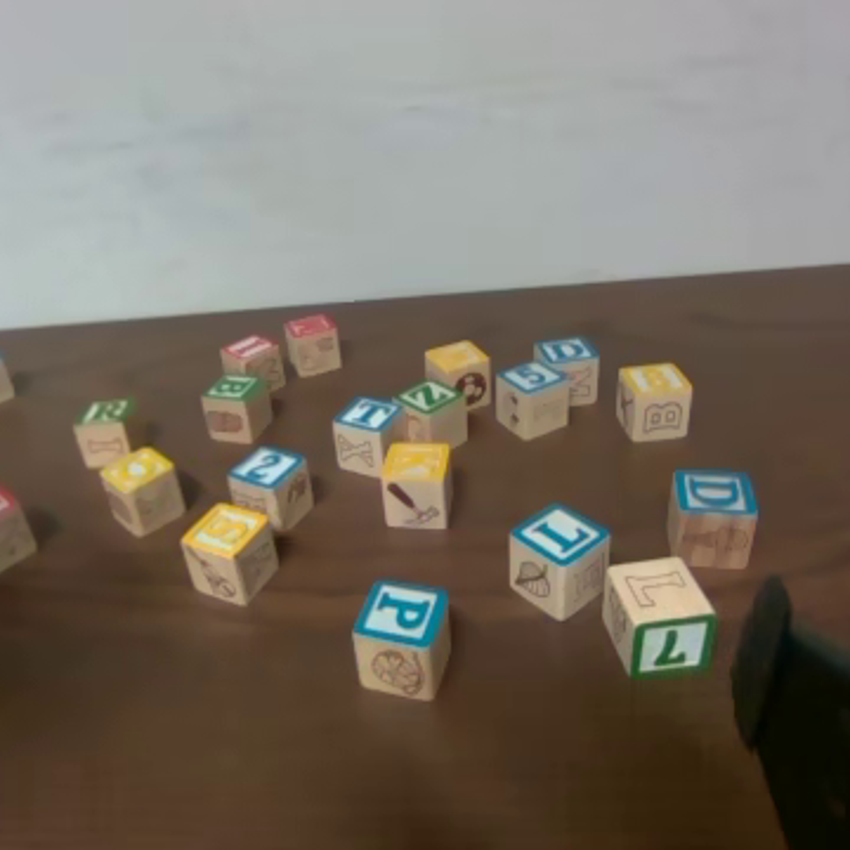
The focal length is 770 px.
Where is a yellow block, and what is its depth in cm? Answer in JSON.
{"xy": [142, 463], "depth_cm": 39.6}
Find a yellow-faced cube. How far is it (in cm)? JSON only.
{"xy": [230, 541], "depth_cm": 33.6}
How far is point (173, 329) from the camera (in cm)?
62.1
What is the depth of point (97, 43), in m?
0.540
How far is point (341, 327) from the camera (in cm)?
58.9
